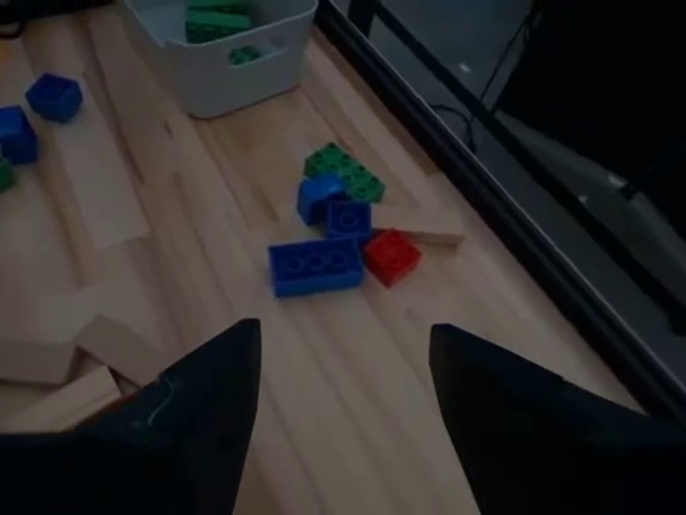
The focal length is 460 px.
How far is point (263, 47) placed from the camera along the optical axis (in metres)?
0.39

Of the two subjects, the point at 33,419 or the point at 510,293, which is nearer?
the point at 33,419

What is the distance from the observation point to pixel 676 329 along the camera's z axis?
4.636 feet

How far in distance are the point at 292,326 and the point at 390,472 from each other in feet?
0.37

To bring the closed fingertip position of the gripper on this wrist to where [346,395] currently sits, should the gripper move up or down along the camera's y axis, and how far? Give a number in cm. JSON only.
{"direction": "down", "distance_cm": 7.2}

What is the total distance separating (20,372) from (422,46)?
203.1cm

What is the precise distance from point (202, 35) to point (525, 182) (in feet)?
4.67

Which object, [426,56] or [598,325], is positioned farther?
[426,56]

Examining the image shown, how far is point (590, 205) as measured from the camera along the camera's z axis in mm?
1632

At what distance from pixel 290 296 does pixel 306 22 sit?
23.3cm

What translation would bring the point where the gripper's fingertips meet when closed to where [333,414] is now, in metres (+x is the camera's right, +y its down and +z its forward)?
(-0.008, 0.082, 0.190)

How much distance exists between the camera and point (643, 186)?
1638mm

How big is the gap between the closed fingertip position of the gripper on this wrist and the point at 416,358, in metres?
0.23

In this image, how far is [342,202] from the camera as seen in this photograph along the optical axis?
35.9cm

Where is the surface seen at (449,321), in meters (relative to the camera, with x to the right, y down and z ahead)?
(0.078, 0.047, 0.348)

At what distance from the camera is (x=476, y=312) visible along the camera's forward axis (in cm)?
35.6

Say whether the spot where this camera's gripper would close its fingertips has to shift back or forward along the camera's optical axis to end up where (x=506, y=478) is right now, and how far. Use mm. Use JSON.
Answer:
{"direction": "back", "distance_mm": 32}

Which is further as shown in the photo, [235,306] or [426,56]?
[426,56]

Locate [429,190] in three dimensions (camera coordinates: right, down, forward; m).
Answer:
(0.075, -0.058, 0.413)

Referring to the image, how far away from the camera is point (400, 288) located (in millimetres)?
357

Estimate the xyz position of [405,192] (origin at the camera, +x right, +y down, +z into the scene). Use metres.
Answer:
(0.053, -0.056, 0.408)

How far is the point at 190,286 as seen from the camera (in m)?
0.33

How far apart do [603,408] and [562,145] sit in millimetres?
1872

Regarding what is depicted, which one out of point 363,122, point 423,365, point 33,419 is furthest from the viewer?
point 363,122

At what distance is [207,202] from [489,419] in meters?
0.33

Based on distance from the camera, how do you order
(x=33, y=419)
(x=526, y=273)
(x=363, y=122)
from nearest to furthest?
(x=33, y=419)
(x=526, y=273)
(x=363, y=122)

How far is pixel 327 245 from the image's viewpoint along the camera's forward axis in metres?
0.34
